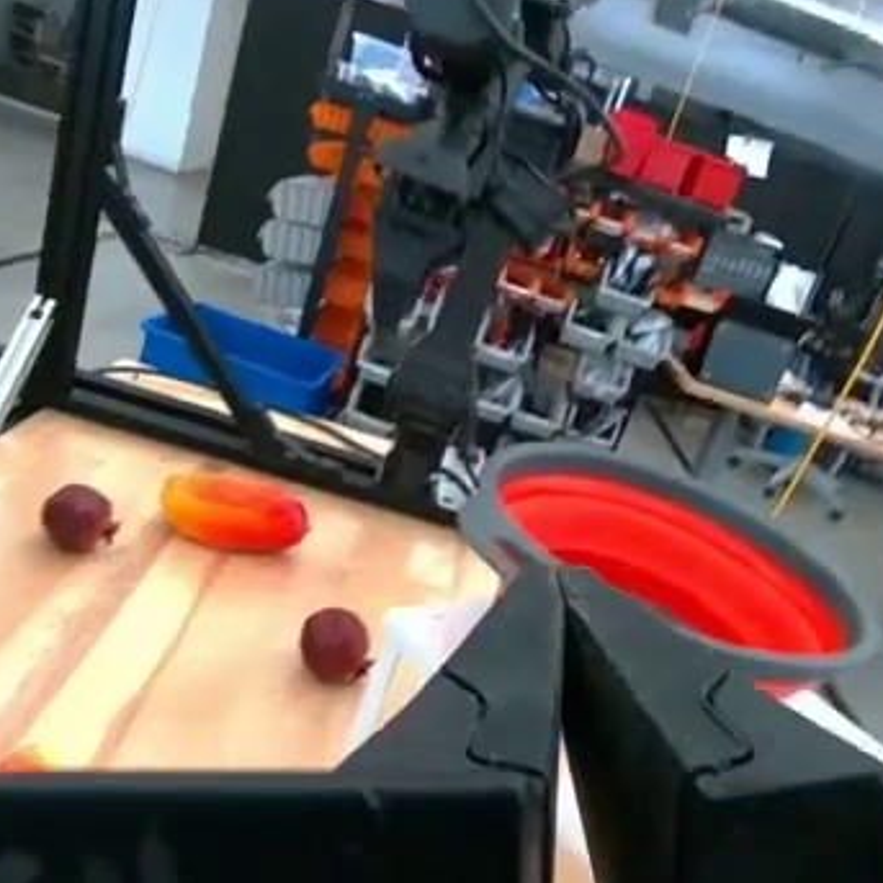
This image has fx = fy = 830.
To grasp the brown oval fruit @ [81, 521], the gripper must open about 4.8 centimetres.
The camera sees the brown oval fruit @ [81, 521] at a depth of 60.0 centimetres.
